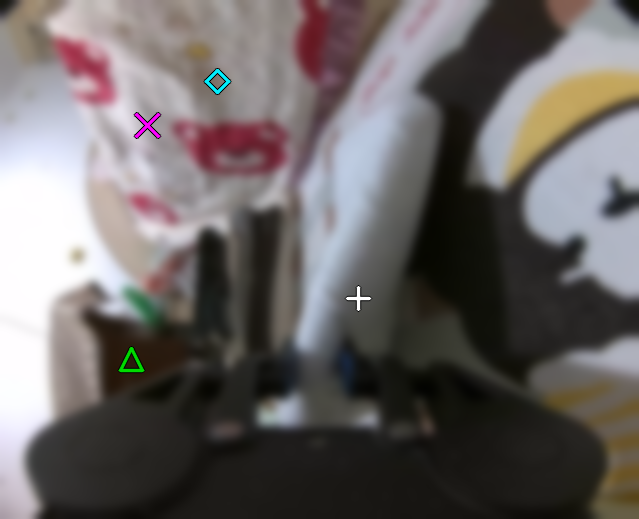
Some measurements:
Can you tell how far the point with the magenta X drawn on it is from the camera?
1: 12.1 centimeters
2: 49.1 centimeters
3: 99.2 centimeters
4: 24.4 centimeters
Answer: 2: 49.1 centimeters
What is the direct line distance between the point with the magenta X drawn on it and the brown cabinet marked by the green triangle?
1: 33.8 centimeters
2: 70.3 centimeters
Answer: 2: 70.3 centimeters
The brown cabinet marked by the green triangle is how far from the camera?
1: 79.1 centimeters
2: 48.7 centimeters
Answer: 1: 79.1 centimeters
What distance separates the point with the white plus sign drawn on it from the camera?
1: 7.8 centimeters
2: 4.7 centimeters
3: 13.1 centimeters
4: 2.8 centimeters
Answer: 3: 13.1 centimeters
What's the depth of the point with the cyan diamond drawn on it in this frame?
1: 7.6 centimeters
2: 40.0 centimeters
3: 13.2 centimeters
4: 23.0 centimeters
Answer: 2: 40.0 centimeters
